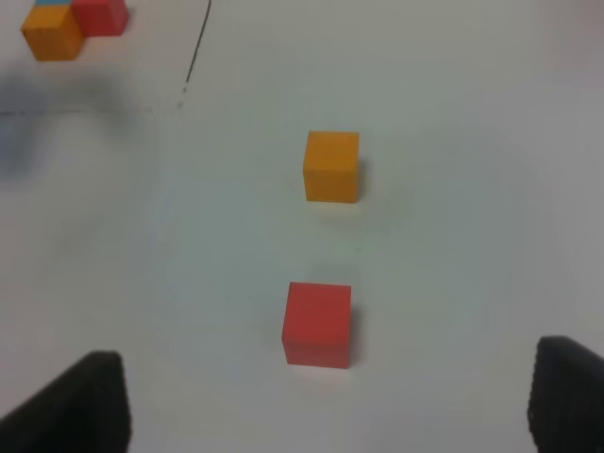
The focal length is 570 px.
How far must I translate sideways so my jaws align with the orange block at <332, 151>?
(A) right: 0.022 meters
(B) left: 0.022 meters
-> A
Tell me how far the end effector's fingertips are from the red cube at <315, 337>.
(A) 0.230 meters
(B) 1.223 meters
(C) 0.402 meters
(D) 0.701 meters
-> A
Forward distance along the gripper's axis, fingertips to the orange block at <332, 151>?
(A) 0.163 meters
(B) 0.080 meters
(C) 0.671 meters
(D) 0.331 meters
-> D
